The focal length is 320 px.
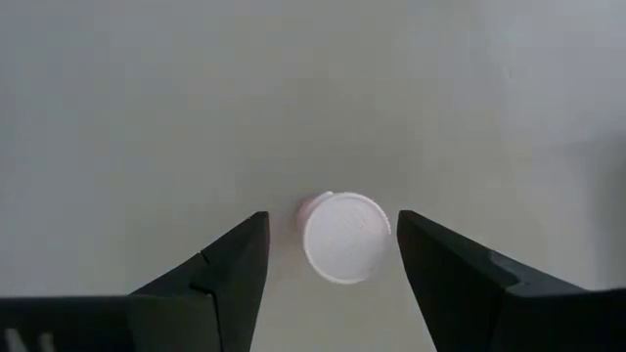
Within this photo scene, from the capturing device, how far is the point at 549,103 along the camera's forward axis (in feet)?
0.550

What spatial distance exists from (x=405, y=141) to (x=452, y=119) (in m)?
0.028

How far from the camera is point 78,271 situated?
0.140m

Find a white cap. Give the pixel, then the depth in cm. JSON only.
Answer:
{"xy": [344, 238], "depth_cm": 9.1}

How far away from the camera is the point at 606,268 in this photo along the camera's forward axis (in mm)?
166

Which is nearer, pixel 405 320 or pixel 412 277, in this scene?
pixel 412 277

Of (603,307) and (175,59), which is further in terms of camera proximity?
(175,59)

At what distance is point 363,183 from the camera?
15.5cm

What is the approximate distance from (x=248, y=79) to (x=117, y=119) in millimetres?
63

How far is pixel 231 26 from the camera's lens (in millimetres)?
154

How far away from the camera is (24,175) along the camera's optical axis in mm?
141

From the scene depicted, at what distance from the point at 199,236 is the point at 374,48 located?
0.125 m

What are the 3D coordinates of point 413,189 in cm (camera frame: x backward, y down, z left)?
(-15.8, 0.8, -5.1)

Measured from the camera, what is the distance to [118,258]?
14.2 centimetres

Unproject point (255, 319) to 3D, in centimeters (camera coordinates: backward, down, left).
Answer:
(-8.8, 4.1, 1.5)

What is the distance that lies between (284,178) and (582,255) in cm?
16.1

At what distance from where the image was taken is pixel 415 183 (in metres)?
0.158

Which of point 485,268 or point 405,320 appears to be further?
point 405,320
